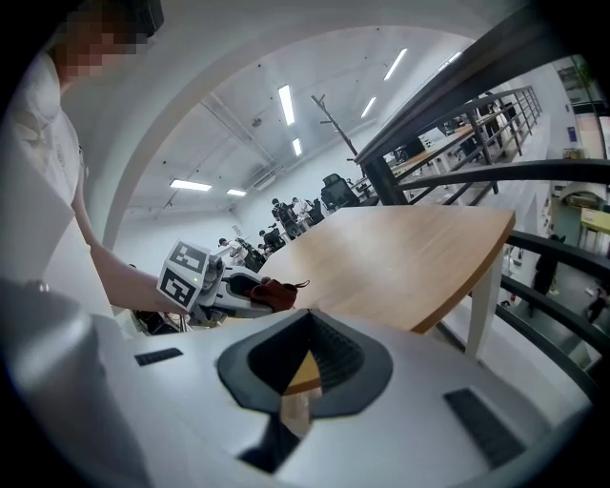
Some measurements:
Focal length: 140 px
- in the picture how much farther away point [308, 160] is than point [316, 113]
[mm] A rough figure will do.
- ~1435 mm
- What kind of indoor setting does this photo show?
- It shows a large, white-walled workspace that looks like an office or lab.
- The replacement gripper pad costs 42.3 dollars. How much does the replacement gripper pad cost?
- 42.3 dollars
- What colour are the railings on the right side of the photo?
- The railings are black.
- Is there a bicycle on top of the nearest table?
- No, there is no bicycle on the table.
